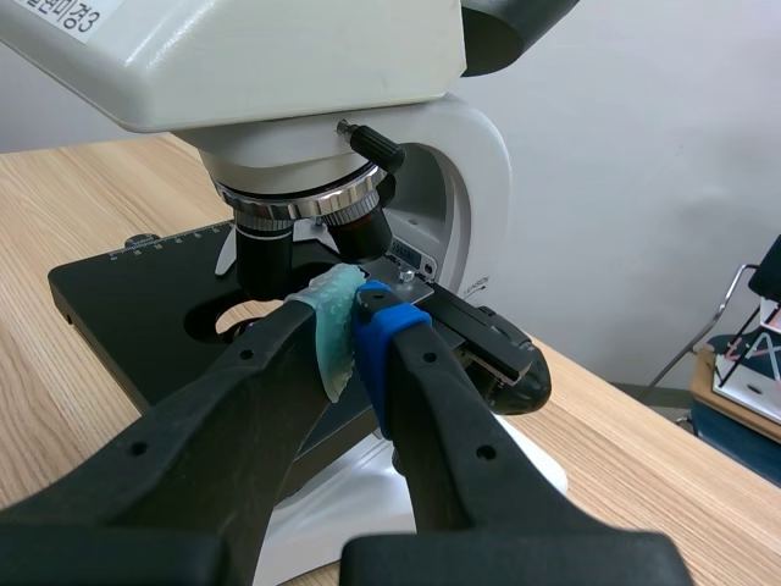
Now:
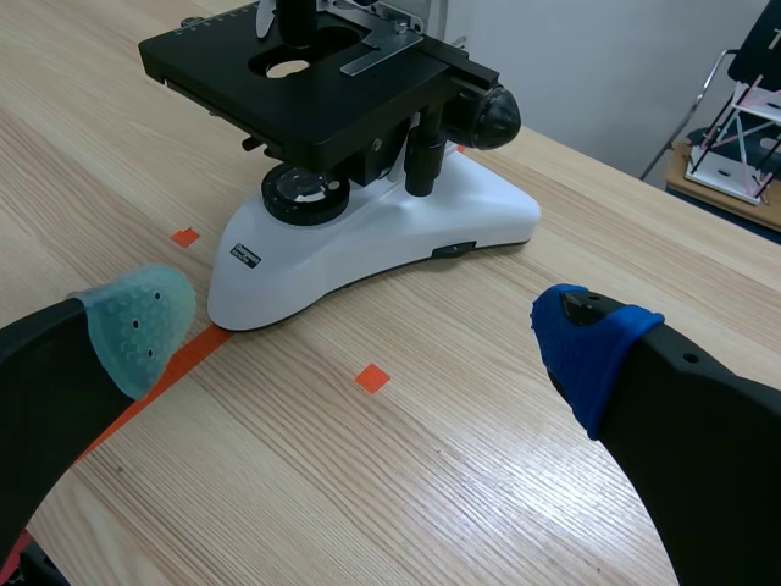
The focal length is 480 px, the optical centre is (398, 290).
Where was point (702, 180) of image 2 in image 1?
[732, 395]
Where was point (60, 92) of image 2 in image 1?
[40, 252]
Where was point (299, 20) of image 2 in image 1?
[269, 268]
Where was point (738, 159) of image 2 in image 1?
[771, 376]
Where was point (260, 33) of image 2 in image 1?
[218, 270]
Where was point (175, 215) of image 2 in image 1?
[107, 428]
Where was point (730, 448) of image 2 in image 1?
on the gripper
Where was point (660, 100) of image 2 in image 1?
[678, 300]
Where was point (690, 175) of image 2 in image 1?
[718, 388]
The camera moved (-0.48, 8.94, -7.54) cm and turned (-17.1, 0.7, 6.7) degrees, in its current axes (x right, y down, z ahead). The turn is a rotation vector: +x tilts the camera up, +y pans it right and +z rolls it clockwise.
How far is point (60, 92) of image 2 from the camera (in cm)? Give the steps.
In image 1: (40, 252)
Lens distortion: small
Without the rotation = (40, 252) rotated by (17.1, -0.7, -6.7) degrees = (-1, 146)
Disparity in x = -1 − 60 = -61 px
Pixels from centre = -1 − 398 = -399 px
Depth = (focal length × move right − pixels from centre × move ahead) ÷ disparity = (480 × (-0.48) − (-399) × (-7.54)) ÷ (-61) = (-230.4 − 3008.46) ÷ (-61) = -3238.86 ÷ (-61) = 53.1 cm
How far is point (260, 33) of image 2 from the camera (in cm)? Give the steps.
In image 1: (218, 270)
Lens distortion: small
Without the rotation = (218, 270) rotated by (17.1, -0.7, -6.7) degrees = (192, 144)
Disparity in y = 144 − 33 = 111 px
Pixels from centre = 144 − 290 = -146 px
Depth = (focal length × move down − pixels from centre × move ahead) ÷ disparity = (480 × 8.94 − (-146) × (-7.54)) ÷ 111 = (4291.2 − 1100.84) ÷ 111 = 3190.36 ÷ 111 = 28.7 cm
